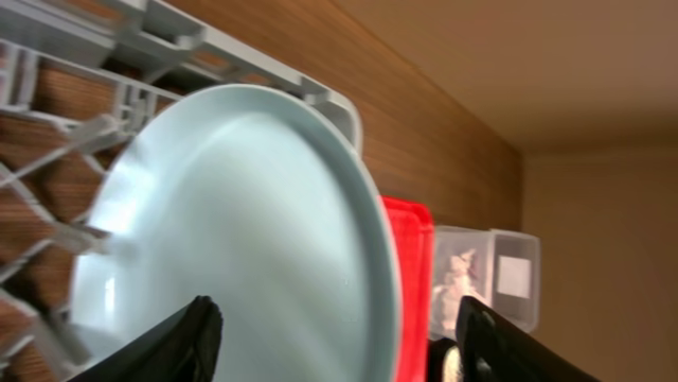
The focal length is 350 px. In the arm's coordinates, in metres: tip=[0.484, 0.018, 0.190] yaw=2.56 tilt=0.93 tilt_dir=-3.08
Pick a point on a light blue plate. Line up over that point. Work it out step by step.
Light blue plate: at (244, 233)
Spot straight below the gripper: (154, 259)
Gap right in the picture ≈ 0.016 m
Gap up in the picture ≈ 0.017 m
Picture right, in the arm's axes = (cos(yaw), sin(yaw)) = (cos(2.56), sin(2.56)) = (-0.836, 0.549)
Picture up, in the arm's axes = (-sin(yaw), cos(yaw)) = (-0.549, -0.836)
Move = gap right · picture right + gap up · picture up = 0.016 · (-0.836, 0.549) + 0.017 · (-0.549, -0.836) = (-0.023, -0.005) m
Goal = tip + move = (0.484, 0.018) + (-0.023, -0.005) = (0.461, 0.013) m
Length of the move = √((-0.023)² + (-0.005)²) = 0.024 m
Lined up already (within 0.02 m)? 0.024 ≥ 0.02, so no
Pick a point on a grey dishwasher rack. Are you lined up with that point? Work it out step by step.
Grey dishwasher rack: at (159, 53)
Spot straight below the gripper: (154, 259)
Gap right in the picture ≈ -0.001 m
Gap up in the picture ≈ 0.115 m
Picture right, in the arm's axes = (cos(yaw), sin(yaw)) = (cos(2.56), sin(2.56)) = (-0.836, 0.549)
Picture up, in the arm's axes = (-sin(yaw), cos(yaw)) = (-0.549, -0.836)
Move = gap right · picture right + gap up · picture up = -0.001 · (-0.836, 0.549) + 0.115 · (-0.549, -0.836) = (-0.062, -0.097) m
Goal = tip + move = (0.484, 0.018) + (-0.062, -0.097) = (0.422, -0.079) m
Length of the move = √((-0.062)² + (-0.097)²) = 0.115 m
Lined up (within 0.02 m)? 0.115 ≥ 0.02, so no
